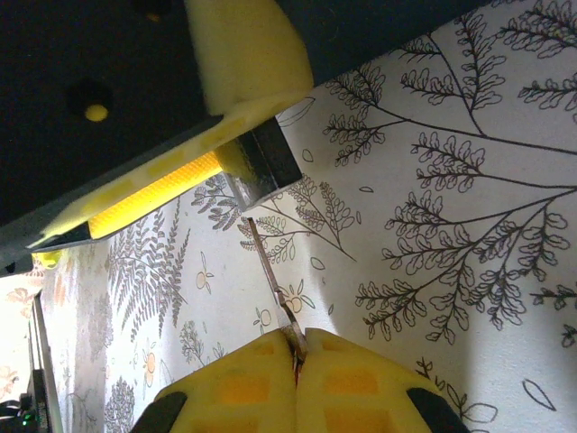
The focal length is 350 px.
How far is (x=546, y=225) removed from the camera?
65mm

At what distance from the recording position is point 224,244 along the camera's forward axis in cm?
15.2

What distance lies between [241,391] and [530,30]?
94 mm

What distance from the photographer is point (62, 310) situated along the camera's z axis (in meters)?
0.405

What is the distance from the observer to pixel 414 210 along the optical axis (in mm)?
87

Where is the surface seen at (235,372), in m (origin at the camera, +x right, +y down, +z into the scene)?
(-0.011, 0.032, 0.071)

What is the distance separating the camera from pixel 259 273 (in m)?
0.131

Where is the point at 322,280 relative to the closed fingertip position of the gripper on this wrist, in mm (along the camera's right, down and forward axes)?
(8, -16, 13)

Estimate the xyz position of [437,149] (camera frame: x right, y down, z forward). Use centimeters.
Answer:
(3.5, -1.6, 8.5)

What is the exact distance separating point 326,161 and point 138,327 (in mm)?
170

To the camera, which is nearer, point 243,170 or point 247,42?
point 247,42

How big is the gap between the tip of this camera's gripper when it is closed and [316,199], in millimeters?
46

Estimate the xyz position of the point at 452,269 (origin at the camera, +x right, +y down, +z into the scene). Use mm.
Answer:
(36, 12, 77)

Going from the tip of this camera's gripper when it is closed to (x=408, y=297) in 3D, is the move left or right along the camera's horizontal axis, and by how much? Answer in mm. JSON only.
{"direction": "right", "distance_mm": 27}

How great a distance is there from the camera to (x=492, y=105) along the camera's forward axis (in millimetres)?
76

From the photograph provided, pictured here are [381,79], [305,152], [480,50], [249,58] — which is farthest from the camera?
[305,152]

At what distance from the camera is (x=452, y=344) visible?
2.94 inches

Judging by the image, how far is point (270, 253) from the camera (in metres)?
0.128

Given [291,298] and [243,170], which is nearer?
[243,170]

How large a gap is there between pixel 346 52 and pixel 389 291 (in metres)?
0.072

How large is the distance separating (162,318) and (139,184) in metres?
0.145

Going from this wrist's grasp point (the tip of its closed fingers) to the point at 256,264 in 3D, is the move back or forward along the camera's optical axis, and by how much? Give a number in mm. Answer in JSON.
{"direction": "forward", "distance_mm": 39}

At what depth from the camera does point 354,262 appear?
0.098 m

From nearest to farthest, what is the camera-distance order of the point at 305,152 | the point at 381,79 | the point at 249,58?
1. the point at 249,58
2. the point at 381,79
3. the point at 305,152

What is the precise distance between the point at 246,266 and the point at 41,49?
0.102 meters

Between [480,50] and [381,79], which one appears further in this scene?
[381,79]
